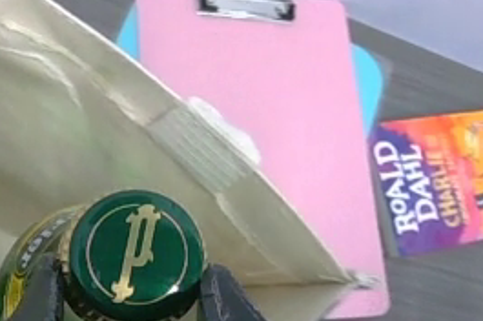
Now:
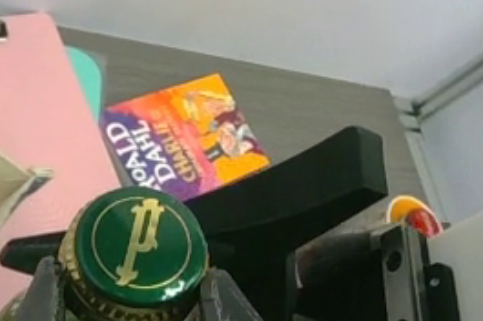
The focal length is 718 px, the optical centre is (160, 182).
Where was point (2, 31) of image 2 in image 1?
[289, 14]
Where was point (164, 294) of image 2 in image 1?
moved
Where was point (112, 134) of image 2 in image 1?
[379, 153]
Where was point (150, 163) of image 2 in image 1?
[413, 196]
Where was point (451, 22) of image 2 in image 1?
out of view
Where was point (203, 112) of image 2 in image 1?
out of view
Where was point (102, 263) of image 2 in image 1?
moved
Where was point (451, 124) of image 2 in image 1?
out of view
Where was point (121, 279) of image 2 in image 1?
moved
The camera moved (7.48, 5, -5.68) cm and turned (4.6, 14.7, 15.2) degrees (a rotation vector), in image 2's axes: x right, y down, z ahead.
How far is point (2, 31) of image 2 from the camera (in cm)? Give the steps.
In image 1: (289, 14)
Lens distortion: small
Without the rotation = (289, 14) rotated by (-4.6, -14.7, -15.2) degrees = (65, 71)
Disparity in x = 65 - 2 = 63 px
Pixels from centre = 65 - 160 = -95 px
Depth = (focal length * move right - pixels from centre * move ahead) / disparity = (718 * 7.48 - (-95) * (-5.68)) / 63 = (5370.64 - 539.6) / 63 = 4831.04 / 63 = 76.7 cm
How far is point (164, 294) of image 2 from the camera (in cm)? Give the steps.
In image 1: it moved, so can't triangulate
Estimated depth ≈ 12.7 cm
